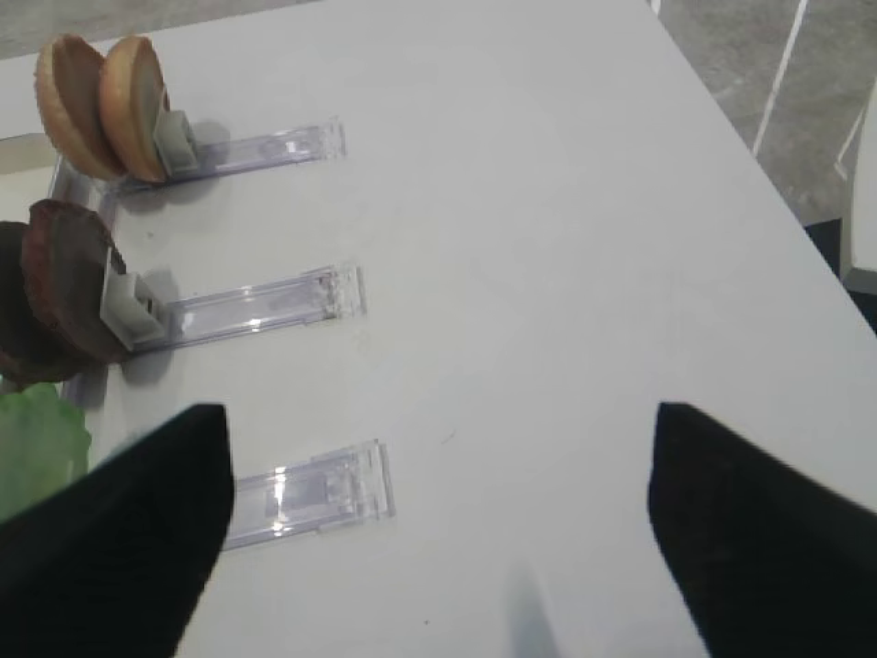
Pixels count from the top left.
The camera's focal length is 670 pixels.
- side shift to align with the patties at pixel (63, 287): Left: 0.19 m.
- TCP approach offset of the patties at pixel (63, 287): 0.21 m.
